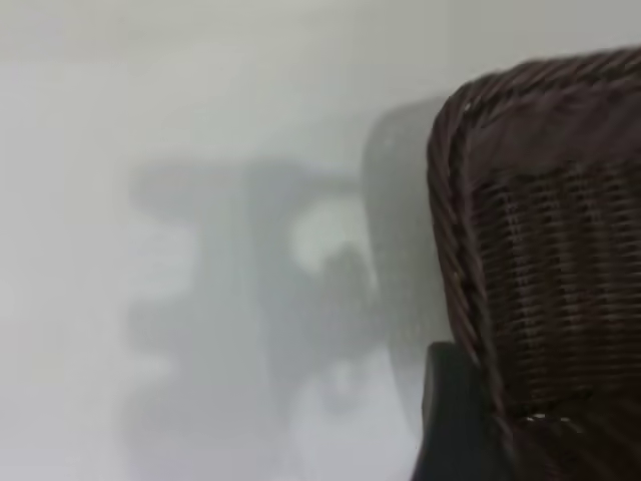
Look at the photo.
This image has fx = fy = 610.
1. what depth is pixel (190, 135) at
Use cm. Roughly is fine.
33 cm.
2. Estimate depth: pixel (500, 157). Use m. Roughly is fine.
0.31 m.
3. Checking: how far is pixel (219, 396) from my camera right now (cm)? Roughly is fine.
34 cm.
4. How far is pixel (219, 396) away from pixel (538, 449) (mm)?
167 mm.
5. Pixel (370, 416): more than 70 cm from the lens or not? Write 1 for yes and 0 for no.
0
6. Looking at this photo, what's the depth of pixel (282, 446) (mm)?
342 mm.
